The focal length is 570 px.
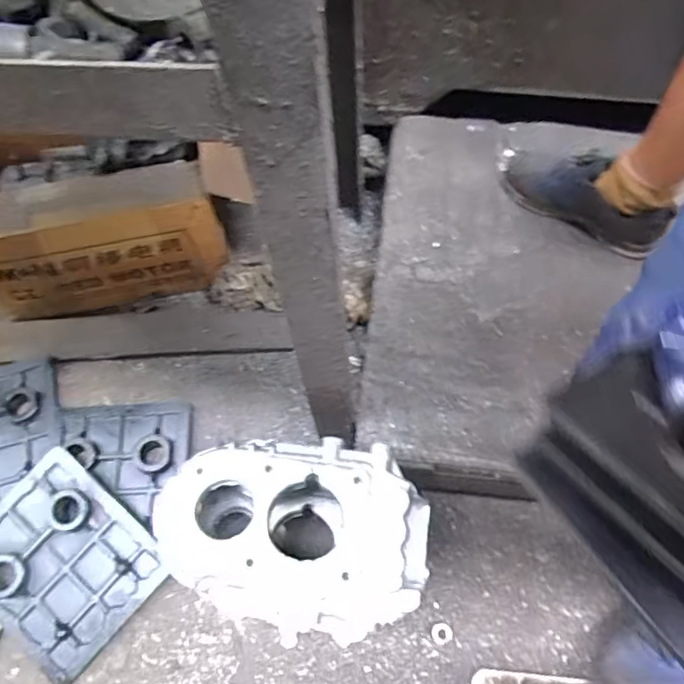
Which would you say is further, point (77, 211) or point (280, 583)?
point (77, 211)

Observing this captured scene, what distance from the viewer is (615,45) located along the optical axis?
2.752 feet

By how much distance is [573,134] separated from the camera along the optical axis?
0.921 m

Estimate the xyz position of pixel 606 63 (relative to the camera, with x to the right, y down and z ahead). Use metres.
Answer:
(0.394, -0.414, 0.861)

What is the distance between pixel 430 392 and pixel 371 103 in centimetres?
51.8

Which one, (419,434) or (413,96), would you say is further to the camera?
(413,96)

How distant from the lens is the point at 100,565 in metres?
0.765

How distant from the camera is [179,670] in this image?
73.8 centimetres

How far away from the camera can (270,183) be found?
0.353 metres

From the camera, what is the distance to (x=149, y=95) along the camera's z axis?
308 mm

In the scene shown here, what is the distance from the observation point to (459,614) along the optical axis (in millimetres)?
764

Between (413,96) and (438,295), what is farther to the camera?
(413,96)

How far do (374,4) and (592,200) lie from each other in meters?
0.409

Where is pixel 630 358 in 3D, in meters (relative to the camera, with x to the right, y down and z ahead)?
(0.191, 0.011, 0.379)

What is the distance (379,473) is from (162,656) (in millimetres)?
413

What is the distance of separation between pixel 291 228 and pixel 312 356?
0.186 meters

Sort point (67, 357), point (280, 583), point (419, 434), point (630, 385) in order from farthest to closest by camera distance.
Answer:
point (67, 357) > point (419, 434) > point (280, 583) > point (630, 385)

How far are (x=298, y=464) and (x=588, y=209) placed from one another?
54.7 cm

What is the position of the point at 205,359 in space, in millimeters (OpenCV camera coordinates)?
(-222, 29, 940)

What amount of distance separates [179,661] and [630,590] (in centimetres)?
62.2

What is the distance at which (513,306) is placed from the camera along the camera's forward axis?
31.42 inches

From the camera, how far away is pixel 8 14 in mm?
344

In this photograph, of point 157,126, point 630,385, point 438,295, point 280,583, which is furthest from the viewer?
point 438,295
